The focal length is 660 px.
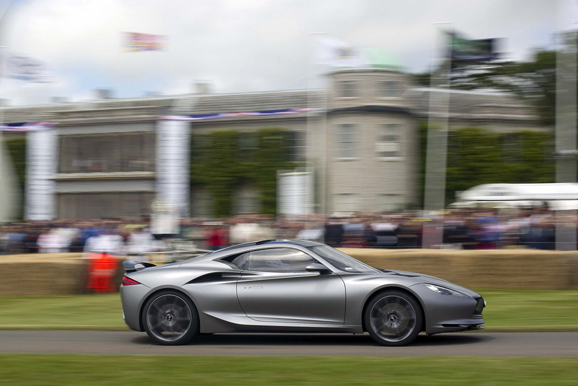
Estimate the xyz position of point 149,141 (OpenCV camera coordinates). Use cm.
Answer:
(-837, -312, 3950)

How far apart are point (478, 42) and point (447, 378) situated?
17.7m

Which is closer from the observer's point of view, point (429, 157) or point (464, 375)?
point (464, 375)

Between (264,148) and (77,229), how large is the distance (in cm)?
1783

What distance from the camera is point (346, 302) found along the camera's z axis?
750cm

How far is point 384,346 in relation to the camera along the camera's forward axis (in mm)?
7469

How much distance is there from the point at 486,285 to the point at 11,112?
38911mm

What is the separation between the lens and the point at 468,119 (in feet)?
125

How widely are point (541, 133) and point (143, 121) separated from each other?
23.0m

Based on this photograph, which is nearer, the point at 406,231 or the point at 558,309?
the point at 558,309

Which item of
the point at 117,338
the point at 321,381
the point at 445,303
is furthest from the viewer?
the point at 117,338

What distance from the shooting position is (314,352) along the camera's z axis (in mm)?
7262

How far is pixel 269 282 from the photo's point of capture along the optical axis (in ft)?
25.5

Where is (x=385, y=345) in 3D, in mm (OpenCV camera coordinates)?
(1092, 1730, 7457)

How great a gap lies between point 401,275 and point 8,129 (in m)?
23.1

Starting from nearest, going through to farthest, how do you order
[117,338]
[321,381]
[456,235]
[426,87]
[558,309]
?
[321,381] < [117,338] < [558,309] < [456,235] < [426,87]

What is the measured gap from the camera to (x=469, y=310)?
294 inches

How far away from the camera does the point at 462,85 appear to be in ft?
139

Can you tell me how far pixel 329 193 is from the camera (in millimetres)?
35875

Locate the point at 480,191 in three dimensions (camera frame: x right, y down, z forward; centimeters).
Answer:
(797, -5, 2731)

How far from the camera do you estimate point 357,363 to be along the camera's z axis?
20.8 feet

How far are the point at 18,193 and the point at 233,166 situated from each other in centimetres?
1163

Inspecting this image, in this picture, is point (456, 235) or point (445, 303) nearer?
point (445, 303)
